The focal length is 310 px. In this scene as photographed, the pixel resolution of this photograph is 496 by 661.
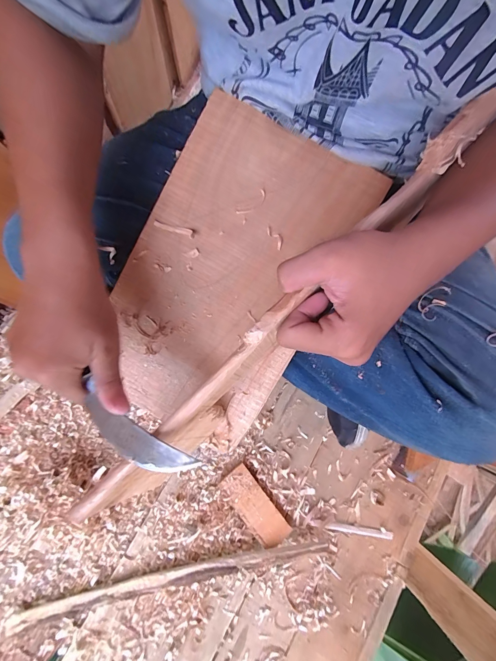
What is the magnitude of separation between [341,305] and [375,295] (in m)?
0.021

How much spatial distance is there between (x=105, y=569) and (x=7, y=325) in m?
0.387

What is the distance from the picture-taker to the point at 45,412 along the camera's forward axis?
0.471 meters

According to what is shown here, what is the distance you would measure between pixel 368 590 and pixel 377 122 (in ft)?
1.918

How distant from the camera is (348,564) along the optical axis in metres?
0.455

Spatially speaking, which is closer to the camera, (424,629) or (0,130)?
(0,130)

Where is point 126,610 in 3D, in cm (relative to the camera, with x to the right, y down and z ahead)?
(-16.9, 38.8, 43.4)

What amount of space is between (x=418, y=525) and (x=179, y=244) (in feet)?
1.702

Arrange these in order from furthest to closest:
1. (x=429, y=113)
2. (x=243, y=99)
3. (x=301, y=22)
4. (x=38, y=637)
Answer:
(x=38, y=637) → (x=243, y=99) → (x=429, y=113) → (x=301, y=22)

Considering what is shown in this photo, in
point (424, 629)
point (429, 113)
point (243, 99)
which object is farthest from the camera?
point (424, 629)

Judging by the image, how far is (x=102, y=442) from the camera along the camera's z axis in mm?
479

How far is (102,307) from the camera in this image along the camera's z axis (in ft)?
0.803

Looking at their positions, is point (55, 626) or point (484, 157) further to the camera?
point (55, 626)

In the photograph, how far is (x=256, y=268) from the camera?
321 mm

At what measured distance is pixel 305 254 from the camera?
7.74 inches

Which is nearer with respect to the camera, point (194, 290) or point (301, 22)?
point (301, 22)

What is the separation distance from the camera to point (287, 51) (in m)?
0.241

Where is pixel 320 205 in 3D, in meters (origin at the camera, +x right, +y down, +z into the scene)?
(0.073, -0.124, 0.313)

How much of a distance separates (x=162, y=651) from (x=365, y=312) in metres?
0.537

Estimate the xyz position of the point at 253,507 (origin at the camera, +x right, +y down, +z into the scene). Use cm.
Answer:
(0.7, 25.6, 45.3)

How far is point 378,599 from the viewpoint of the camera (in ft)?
1.455

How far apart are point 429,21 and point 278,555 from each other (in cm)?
55.3

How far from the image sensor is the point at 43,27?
23.2cm
